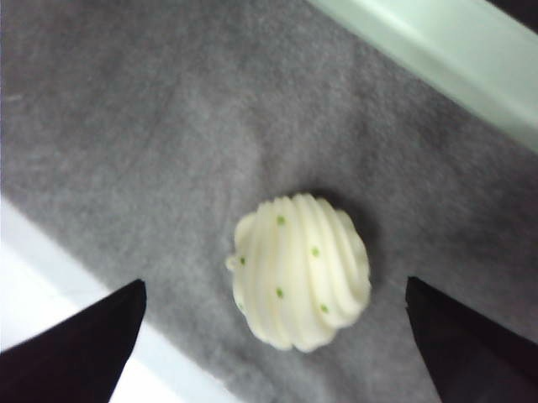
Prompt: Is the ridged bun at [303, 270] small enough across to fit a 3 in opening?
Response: yes

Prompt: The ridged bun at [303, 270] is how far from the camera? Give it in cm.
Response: 13.5 cm

